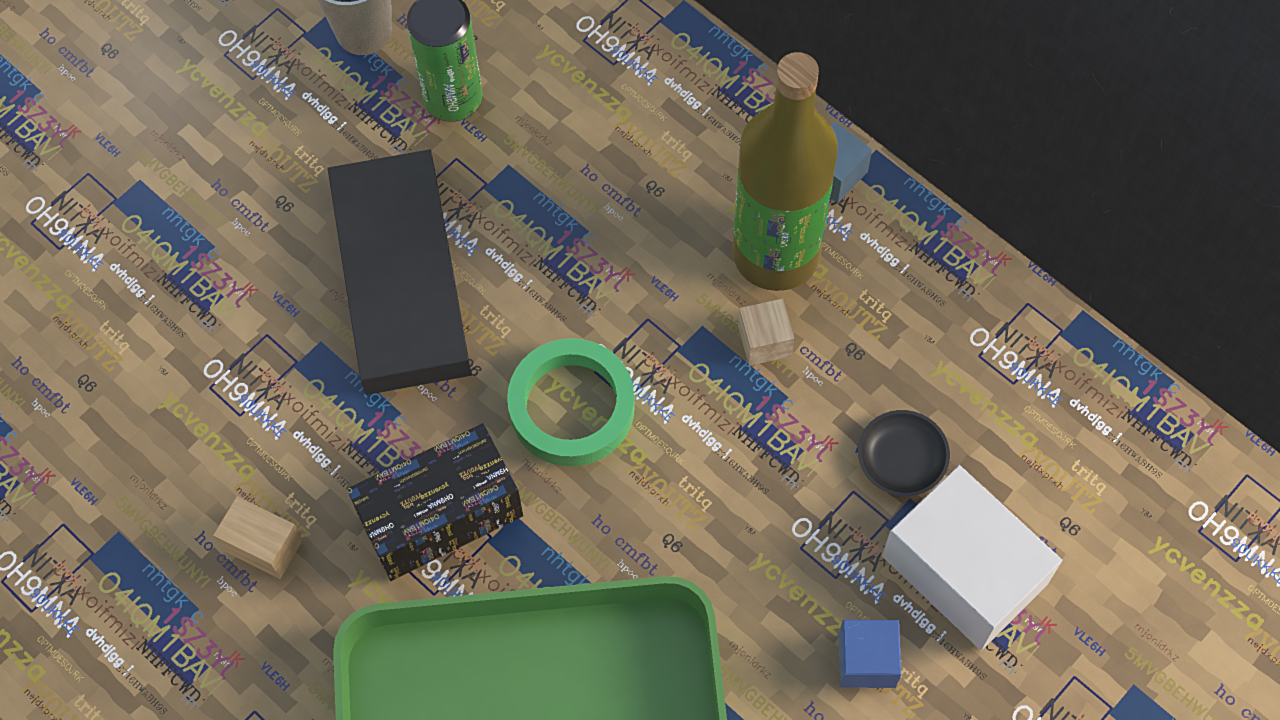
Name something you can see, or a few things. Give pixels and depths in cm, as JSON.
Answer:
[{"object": "cube", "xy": [766, 332], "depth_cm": 169.1}]

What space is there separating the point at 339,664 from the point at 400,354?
0.267 meters

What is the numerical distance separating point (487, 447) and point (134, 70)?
1.690ft

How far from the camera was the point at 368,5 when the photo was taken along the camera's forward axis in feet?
5.762

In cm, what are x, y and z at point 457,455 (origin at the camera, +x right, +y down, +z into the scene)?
(-14.5, 7.6, 162.1)

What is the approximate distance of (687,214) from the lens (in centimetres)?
177.6

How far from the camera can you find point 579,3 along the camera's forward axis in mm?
1860

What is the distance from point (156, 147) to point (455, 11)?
0.311 meters

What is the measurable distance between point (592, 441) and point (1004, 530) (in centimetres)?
33.8

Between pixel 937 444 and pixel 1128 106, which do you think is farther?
pixel 1128 106

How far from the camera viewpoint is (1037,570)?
1.578 metres

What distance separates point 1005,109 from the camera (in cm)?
222.9

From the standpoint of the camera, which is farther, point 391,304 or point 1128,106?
point 1128,106

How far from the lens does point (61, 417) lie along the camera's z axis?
5.605 feet

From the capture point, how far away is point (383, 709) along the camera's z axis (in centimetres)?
160.7

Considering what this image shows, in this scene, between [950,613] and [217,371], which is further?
[217,371]

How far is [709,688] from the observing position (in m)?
1.611

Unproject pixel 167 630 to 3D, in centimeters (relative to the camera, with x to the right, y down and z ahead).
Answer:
(-37.8, 21.6, 163.7)
